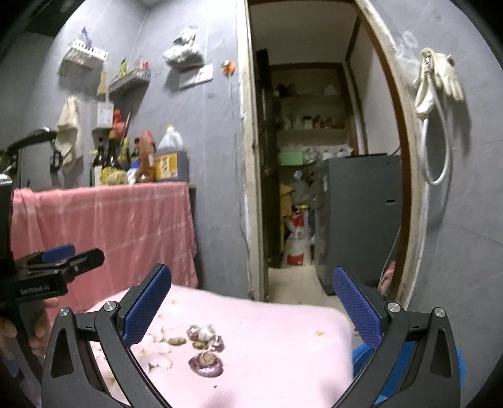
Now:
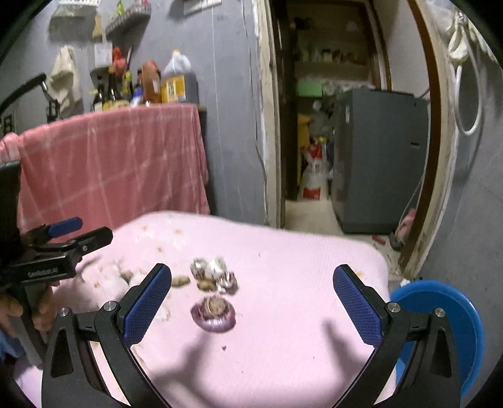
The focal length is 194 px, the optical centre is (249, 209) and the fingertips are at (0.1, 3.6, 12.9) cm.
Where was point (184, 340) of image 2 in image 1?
[183, 381]
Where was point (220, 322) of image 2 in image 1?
[211, 370]
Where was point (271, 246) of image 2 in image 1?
[252, 315]
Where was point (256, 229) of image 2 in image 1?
[239, 301]
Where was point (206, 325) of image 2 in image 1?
[200, 372]
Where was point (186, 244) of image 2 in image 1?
[181, 312]
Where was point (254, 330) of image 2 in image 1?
[239, 374]
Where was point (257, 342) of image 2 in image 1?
[240, 383]
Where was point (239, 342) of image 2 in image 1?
[227, 383]
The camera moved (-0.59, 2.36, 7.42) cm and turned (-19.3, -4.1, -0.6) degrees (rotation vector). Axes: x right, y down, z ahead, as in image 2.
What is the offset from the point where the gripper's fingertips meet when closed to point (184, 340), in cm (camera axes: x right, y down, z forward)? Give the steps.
In image 1: (183, 381)
Lens distortion: too large to triangulate
Depth ≈ 13.4 cm
Right of the camera ≈ -5.7 cm
Down from the camera ≈ 11.6 cm
From the fingertips = (right, down, depth) - fingertips = (-5.7, 11.6, 13.4) - (0.1, 3.6, 12.9) = (-5.8, 8.0, 0.5) cm
Between the fingers? no
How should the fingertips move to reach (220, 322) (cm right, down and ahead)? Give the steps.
In image 1: (211, 370)
Lens distortion: too large to triangulate
Depth ≈ 15.3 cm
Right of the camera ≈ -2.7 cm
Down from the camera ≈ 10.3 cm
From the fingertips = (right, down, depth) - fingertips = (-2.7, 10.3, 15.3) - (0.1, 3.6, 12.9) = (-2.8, 6.7, 2.4) cm
Between the fingers? no
